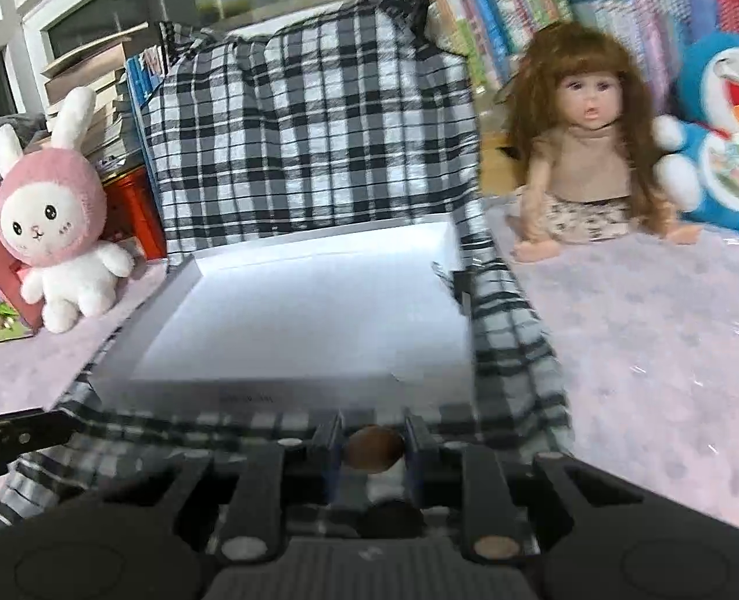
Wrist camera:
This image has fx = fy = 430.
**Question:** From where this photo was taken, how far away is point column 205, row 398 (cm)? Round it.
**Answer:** 29 centimeters.

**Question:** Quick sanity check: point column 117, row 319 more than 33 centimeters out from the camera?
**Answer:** Yes.

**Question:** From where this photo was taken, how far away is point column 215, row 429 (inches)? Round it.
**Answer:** 11 inches.

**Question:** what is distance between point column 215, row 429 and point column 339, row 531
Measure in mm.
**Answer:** 126 millimeters.

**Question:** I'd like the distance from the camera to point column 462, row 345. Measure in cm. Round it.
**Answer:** 30 centimeters.

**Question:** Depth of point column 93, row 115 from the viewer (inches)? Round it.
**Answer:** 18 inches.

